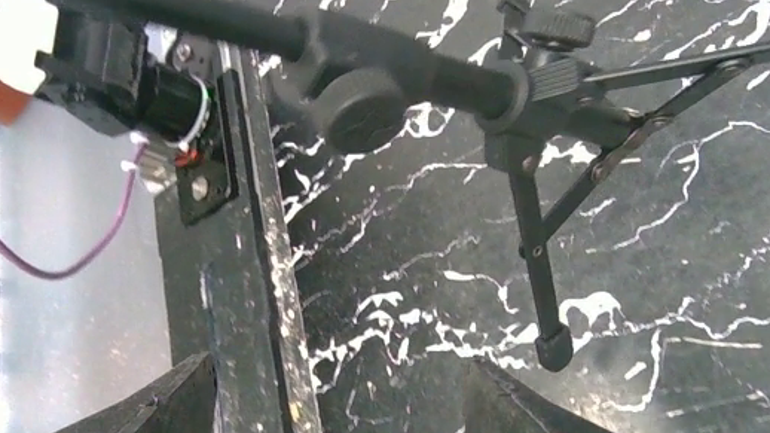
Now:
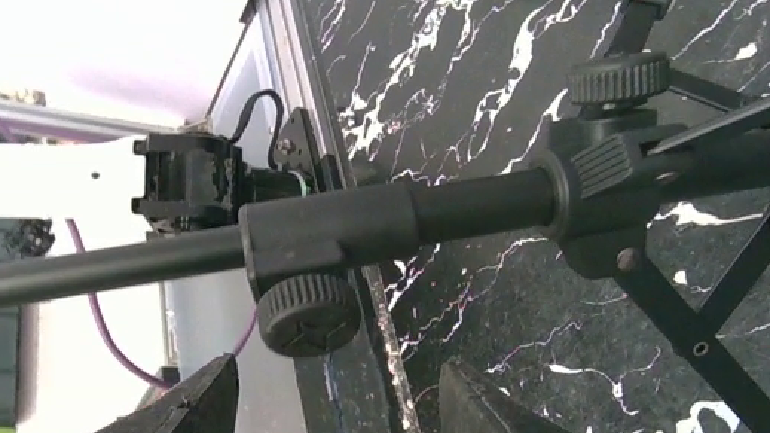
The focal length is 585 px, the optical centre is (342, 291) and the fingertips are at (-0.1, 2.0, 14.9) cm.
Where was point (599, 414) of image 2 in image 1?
[484, 313]
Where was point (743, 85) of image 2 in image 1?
[637, 61]
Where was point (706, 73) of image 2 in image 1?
[610, 47]
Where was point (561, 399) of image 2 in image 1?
[451, 301]
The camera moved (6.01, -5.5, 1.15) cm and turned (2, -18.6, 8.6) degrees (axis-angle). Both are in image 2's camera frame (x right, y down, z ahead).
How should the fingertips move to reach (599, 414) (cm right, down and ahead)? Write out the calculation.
Match in image 1: (484, 313)
Lens distortion: small
Without the rotation = (484, 313) rotated by (-2, 18.6, -8.6) degrees = (714, 298)
Disparity in y = 298 - 414 = -116 px
Pixels from centre = 298 - 291 = 7 px
Depth = (focal length * move down - pixels from centre * move ahead) / disparity = (585 * (-5.5) - 7 * 1.15) / (-116) = (-3217.5 - 8.05) / (-116) = -3225.55 / (-116) = 27.8 cm
Right of the camera = (x - centre x) * depth / focal length = (599 - 342) * 27.8 / 585 = 12.2 cm
Down from the camera = (y - centre y) * depth / focal length = (414 - 291) * 27.8 / 585 = 5.8 cm
From the fingertips = (right, down, depth) - fingertips = (12.2, 5.8, 27.8) - (-0.1, 2.0, 14.9) = (12.3, 3.8, 12.9) cm
Between the fingers? no
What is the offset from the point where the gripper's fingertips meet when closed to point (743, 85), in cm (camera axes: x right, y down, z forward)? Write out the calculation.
Match in image 1: (637, 61)
Lens distortion: small
Without the rotation = (637, 61) rotated by (-2, 18.6, -8.6) degrees = (874, -37)
Disparity in x = 874 - 743 = 131 px
Pixels from centre = 874 - 342 = 532 px
Depth = (focal length * move right - pixels from centre * move ahead) / disparity = (585 * 6.01 - 532 * 1.15) / 131 = (3515.85 - 611.8) / 131 = 2904.05 / 131 = 22.2 cm
Right of the camera ≈ 15.5 cm
Down from the camera ≈ -7.9 cm
From the fingertips = (right, down, depth) - fingertips = (15.5, -7.9, 22.2) - (-0.1, 2.0, 14.9) = (15.6, -9.9, 7.3) cm
Between the fingers? no
